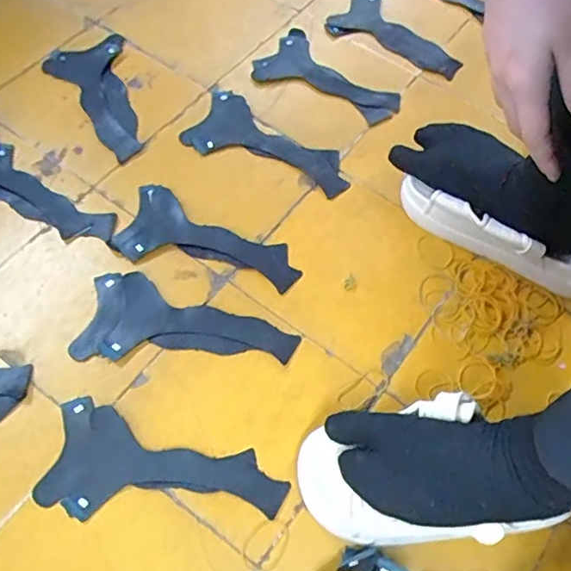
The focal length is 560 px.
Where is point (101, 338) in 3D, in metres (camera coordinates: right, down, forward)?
(-0.183, 0.054, 0.567)

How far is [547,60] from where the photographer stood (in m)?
0.35

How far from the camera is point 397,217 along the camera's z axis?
63.6 cm

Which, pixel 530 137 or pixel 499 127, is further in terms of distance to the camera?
pixel 499 127

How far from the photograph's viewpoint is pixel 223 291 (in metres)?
0.59

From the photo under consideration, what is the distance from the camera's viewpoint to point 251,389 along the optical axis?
54.9cm

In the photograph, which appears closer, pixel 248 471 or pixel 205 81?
pixel 248 471

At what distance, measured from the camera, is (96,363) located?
558 mm

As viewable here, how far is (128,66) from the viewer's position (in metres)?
0.73

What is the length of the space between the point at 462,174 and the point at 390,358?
214 mm

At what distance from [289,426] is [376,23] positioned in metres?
0.58

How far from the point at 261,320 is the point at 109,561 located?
0.26 meters

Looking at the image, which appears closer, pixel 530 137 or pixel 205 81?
pixel 530 137

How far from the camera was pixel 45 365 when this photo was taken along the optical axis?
1.829 feet

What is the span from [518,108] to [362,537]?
359 mm

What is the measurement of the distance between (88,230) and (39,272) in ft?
0.22

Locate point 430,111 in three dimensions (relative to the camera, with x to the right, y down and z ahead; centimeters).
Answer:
(19.1, -22.8, 72.9)

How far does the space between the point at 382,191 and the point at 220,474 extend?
36.3 cm

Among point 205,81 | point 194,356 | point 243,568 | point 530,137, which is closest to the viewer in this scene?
point 530,137

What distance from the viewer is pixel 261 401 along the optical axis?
1.789ft

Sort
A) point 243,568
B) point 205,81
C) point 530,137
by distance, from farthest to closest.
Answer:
point 205,81
point 243,568
point 530,137

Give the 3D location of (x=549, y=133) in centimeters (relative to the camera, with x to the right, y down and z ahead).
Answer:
(18.3, -10.5, 37.9)

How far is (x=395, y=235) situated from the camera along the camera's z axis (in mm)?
626
